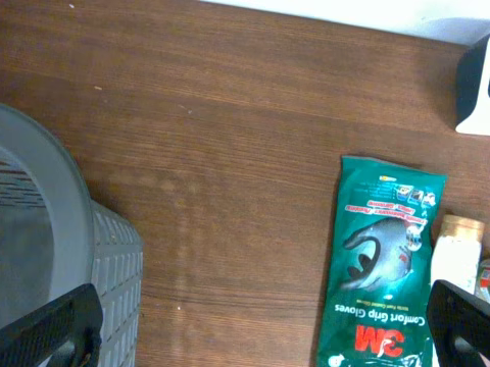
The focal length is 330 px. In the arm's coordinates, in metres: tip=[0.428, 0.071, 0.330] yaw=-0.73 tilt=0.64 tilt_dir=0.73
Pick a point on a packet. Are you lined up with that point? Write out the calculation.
Packet: at (375, 334)
Going straight down, the gripper lands at: (243, 257)
Error right in the picture ~ 0.163 m
Error up in the picture ~ -0.092 m
Picture right, in the arm's axes = (cos(yaw), sin(yaw)) = (cos(-0.73), sin(-0.73)) = (0.745, -0.667)
Picture up, in the arm's axes = (-sin(yaw), cos(yaw)) = (0.667, 0.745)
Move = error right * picture right + error up * picture up = 0.163 * (0.745, -0.667) + (-0.092) * (0.667, 0.745) = (0.060, -0.177) m
New position = tip + move = (0.428, 0.071) + (0.060, -0.177) = (0.488, -0.106) m
Length of the move = sqrt(0.060**2 + (-0.177)**2) = 0.187 m
Lined up (within 0.02 m)? 0.187 >= 0.02, so no
